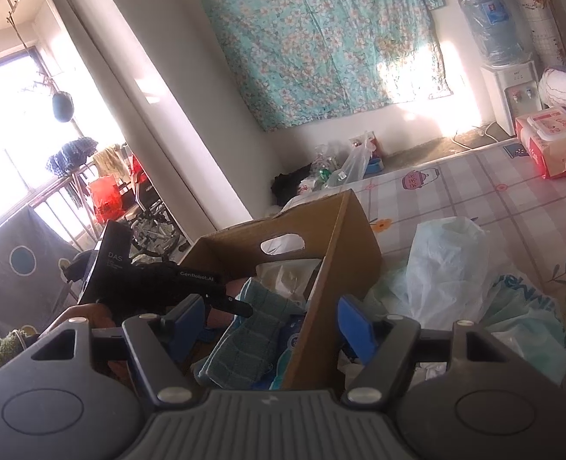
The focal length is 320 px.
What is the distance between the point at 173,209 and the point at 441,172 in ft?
5.295

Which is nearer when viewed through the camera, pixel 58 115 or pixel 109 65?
pixel 109 65

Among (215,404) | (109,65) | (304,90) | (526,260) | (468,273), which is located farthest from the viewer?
(304,90)

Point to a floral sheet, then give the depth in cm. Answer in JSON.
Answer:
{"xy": [325, 39], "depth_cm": 164.9}

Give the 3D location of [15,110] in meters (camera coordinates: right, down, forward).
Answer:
(-2.340, -1.045, 1.962)

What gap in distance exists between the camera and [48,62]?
2089 millimetres

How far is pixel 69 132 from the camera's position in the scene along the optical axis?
241.9 cm

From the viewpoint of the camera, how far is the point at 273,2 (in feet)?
5.213

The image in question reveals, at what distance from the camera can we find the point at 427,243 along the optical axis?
0.267 metres

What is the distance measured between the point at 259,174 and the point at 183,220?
22.38 inches

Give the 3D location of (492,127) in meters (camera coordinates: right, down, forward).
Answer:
(1.199, -0.571, 1.490)

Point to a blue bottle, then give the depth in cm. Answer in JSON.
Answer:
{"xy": [491, 27], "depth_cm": 107.5}

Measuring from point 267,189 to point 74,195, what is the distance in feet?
5.738

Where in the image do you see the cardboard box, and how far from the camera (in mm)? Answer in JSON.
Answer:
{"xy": [347, 264], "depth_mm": 363}

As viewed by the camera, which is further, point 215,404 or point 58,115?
point 58,115

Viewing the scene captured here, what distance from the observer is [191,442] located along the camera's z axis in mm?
43

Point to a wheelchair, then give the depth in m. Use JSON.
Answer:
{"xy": [153, 221], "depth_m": 2.155}

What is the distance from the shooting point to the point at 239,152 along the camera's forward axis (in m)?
1.935

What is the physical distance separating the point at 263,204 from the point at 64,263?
170.2 cm

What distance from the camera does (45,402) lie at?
0.141 ft

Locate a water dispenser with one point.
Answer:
(510, 92)

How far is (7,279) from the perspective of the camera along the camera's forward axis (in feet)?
5.718
